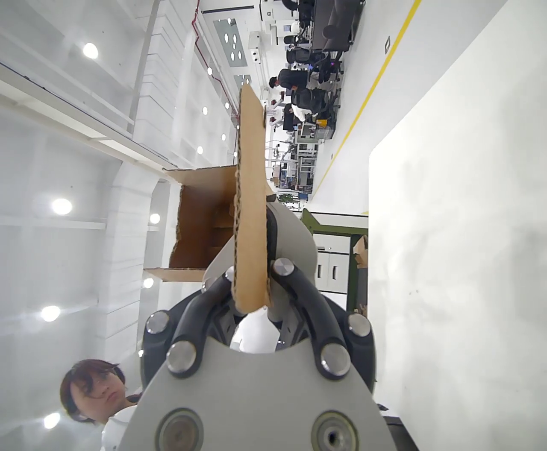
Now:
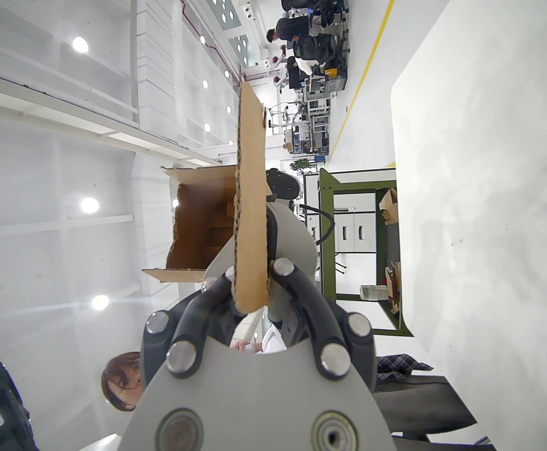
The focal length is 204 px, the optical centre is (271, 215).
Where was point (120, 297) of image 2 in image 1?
[73, 310]
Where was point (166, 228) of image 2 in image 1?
[137, 242]
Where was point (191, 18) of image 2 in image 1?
[202, 49]
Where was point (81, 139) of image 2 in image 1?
[69, 139]
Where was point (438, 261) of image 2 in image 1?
[398, 307]
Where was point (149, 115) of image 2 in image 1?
[144, 129]
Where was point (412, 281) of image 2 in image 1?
[376, 324]
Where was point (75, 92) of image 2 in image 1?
[75, 93]
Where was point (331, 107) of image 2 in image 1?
[318, 152]
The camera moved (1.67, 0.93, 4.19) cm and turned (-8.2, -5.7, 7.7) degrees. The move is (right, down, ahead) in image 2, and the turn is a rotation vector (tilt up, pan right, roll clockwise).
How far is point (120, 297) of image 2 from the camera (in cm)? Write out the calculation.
In image 1: (73, 310)
Lens distortion: too large to triangulate
Estimated depth ≈ 339.9 cm
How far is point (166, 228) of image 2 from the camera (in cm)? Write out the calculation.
In image 1: (137, 242)
Lens distortion: small
Without the rotation = (137, 242) rotated by (8.2, 5.7, -7.7) degrees = (168, 227)
Disparity in x = 168 - 166 = 2 px, too small to triangulate
Estimated depth ≈ 431.6 cm
